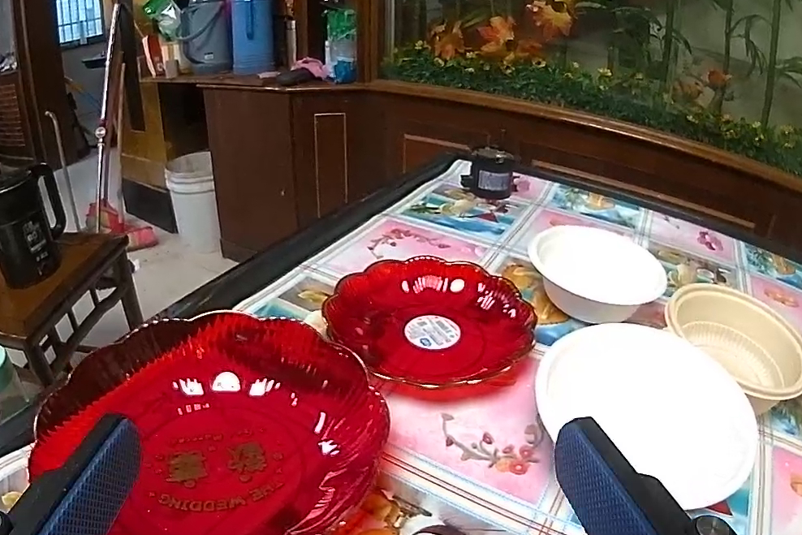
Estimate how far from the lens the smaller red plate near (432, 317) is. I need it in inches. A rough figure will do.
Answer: 16in
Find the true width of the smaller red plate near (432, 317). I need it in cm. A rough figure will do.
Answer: 16cm
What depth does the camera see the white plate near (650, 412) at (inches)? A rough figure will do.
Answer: 12in
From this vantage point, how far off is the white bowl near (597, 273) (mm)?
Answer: 440mm
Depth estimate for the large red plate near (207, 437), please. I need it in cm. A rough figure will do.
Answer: 30cm
